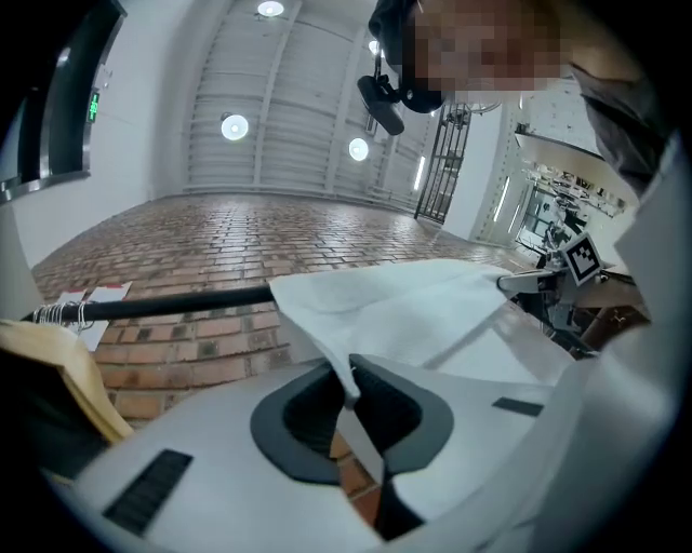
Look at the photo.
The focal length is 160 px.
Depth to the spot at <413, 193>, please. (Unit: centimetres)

586 centimeters.

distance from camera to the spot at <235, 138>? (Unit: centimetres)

227 centimeters.

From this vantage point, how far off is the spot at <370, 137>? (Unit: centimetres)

413 centimeters.

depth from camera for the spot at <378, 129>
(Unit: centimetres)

395 centimeters.

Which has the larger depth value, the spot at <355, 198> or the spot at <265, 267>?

The spot at <355, 198>.

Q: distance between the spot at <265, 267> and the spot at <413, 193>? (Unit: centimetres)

680 centimeters.

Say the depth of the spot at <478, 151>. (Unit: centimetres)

221 centimeters.

